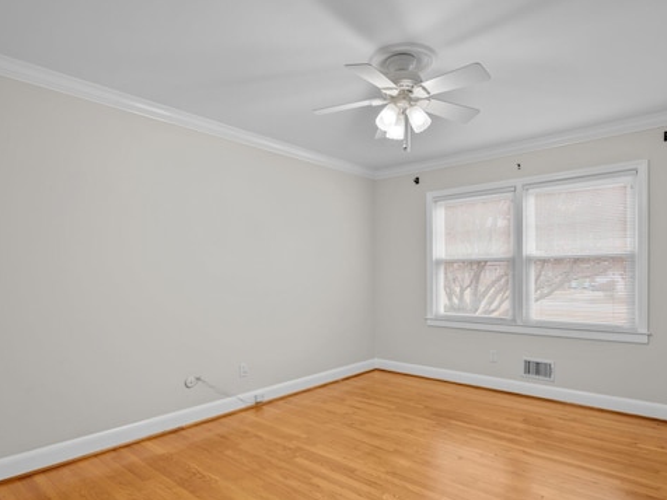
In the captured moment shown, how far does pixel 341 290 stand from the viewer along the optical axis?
5045mm

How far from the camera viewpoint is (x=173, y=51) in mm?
2587

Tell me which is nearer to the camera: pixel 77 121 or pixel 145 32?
pixel 145 32

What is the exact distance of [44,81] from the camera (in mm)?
2844

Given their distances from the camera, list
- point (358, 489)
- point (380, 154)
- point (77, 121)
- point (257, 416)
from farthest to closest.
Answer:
point (380, 154), point (257, 416), point (77, 121), point (358, 489)

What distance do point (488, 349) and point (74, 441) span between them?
3783 millimetres

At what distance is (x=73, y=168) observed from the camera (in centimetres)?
297

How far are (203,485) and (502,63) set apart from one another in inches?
125

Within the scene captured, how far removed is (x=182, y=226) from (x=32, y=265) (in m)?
1.09

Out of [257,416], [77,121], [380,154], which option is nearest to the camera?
[77,121]

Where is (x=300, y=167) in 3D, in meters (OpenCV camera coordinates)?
(-0.35, -0.89, 4.65)

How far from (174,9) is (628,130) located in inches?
147

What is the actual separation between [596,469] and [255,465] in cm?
218

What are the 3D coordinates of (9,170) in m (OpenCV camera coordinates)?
(-2.01, -0.49, 2.70)

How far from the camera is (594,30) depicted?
7.55 feet

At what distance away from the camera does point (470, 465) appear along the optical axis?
266cm

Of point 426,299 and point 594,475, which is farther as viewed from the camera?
point 426,299

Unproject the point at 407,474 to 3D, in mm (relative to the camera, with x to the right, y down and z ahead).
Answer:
(459, 1395, 2562)

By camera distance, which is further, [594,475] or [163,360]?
[163,360]

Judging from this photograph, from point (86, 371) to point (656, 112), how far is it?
4864mm

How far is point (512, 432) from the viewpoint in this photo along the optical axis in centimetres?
322

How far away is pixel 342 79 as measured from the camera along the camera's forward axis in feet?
9.55

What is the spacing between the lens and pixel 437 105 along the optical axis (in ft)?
9.15
